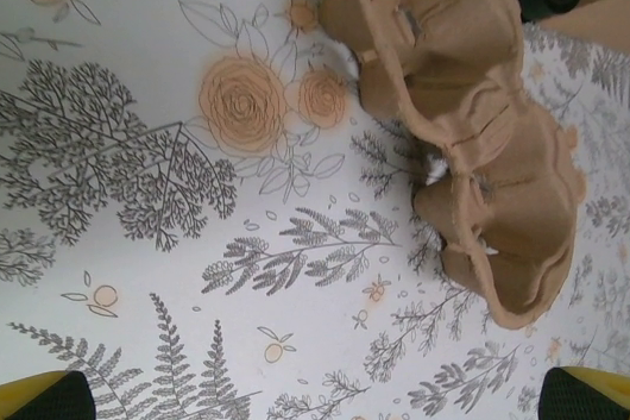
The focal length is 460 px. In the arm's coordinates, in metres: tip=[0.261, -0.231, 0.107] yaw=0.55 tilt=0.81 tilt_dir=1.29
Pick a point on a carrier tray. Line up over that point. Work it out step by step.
Carrier tray: at (470, 137)
Spot straight below the gripper: (157, 329)
Offset right in the picture: about 0.125 m
Offset up in the picture: about 0.077 m
Picture right, in the arm's axes = (cos(yaw), sin(yaw)) = (cos(0.55), sin(0.55)) = (0.853, 0.523)
Picture up, in the arm's axes = (-sin(yaw), cos(yaw)) = (-0.523, 0.853)
Move = offset right * picture right + offset up * picture up = 0.125 * (0.853, 0.523) + 0.077 * (-0.523, 0.853) = (0.066, 0.131) m
Target = tip + move = (0.261, -0.231) + (0.066, 0.131) = (0.327, -0.100) m
Length of the move = sqrt(0.066^2 + 0.131^2) = 0.147 m
Lined up before moving (within 0.02 m)? 0.147 >= 0.02, so no
